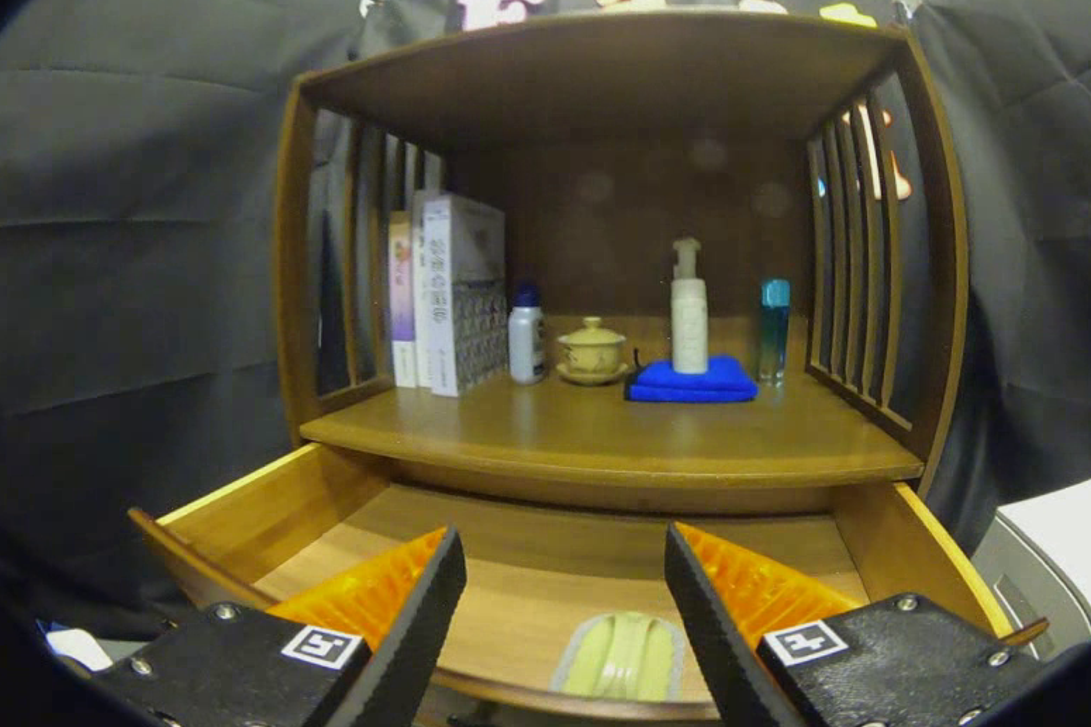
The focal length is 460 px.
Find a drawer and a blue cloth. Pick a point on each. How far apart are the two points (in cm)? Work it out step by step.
Drawer: at (563, 563), depth ~ 34.6 cm
Blue cloth: at (663, 387), depth ~ 48.1 cm
Offset in the image plane ~ 19.1 cm
Depth offset = 48.1 - 34.6 = 13.5 cm
Distance = sqrt(offset in the image plane**2 + depth offset**2) = sqrt(19.1**2 + 13.5**2) = 23.4 cm
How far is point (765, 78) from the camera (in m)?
0.34
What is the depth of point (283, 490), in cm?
33.2
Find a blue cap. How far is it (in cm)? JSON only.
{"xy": [776, 293], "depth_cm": 50.3}
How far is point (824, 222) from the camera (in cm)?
51.8
